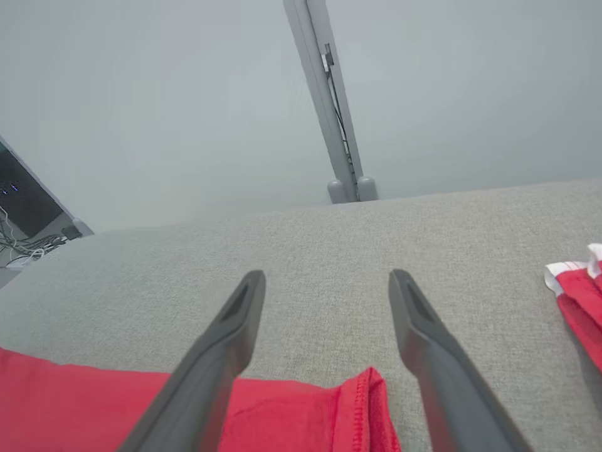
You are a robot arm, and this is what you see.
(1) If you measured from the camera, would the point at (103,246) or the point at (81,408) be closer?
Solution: the point at (81,408)
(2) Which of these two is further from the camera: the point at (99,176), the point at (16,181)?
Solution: the point at (16,181)
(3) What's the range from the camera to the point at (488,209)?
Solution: about 29.9 centimetres
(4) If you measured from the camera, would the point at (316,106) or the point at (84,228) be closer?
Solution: the point at (316,106)
